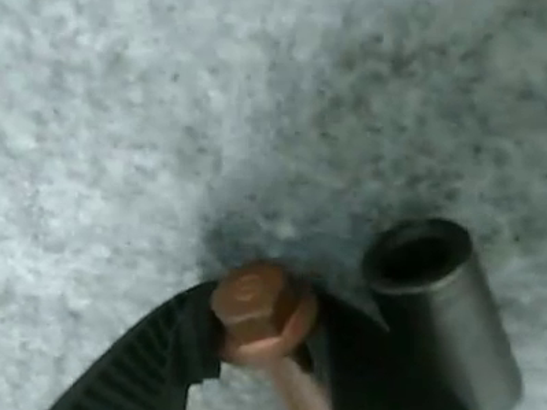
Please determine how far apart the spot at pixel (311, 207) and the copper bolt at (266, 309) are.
Approx. 2.2 cm
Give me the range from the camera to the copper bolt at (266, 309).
Approx. 9.7 cm
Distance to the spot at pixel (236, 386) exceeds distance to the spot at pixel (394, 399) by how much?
Approx. 5.4 cm
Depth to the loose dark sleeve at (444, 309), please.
Approx. 9.3 cm
